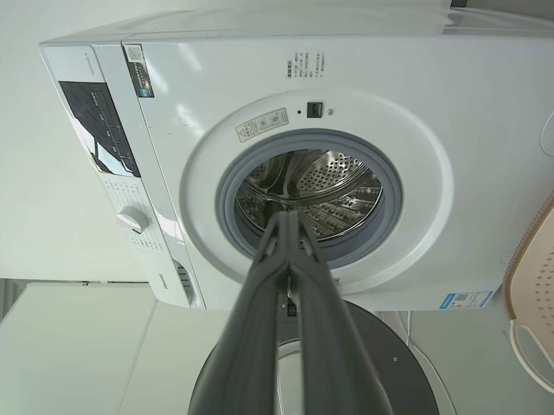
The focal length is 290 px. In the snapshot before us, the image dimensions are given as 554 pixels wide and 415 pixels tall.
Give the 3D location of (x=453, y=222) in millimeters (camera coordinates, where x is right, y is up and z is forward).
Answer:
(323, -27, 511)

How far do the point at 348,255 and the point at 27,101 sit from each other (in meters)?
1.09

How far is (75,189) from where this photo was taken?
3.684ft

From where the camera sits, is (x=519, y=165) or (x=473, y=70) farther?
(x=519, y=165)

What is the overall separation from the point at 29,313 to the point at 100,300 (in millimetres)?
339

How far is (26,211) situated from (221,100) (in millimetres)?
1294

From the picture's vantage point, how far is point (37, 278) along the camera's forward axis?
59.15 inches

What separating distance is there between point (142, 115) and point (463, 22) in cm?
49.7

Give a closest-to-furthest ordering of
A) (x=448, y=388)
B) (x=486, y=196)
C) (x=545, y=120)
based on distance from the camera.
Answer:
(x=545, y=120) < (x=486, y=196) < (x=448, y=388)

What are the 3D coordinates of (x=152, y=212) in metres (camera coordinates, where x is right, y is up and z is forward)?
(-0.228, -0.009, 0.527)

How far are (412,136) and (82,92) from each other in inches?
18.85

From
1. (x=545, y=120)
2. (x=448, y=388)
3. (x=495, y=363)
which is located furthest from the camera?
(x=448, y=388)

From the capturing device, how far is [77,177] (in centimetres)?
109.0

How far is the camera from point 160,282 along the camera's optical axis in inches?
25.90

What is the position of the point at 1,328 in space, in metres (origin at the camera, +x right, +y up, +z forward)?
(-1.296, -0.572, 1.318)

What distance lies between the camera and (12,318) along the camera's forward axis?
1.37 metres

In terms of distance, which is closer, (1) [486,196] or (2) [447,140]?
(2) [447,140]

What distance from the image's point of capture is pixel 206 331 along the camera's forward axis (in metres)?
1.26

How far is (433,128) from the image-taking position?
1.308 ft

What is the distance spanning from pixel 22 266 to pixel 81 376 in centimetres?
70.6

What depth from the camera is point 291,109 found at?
408 millimetres

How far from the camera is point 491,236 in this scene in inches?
20.89

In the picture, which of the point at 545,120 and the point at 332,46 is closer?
the point at 332,46
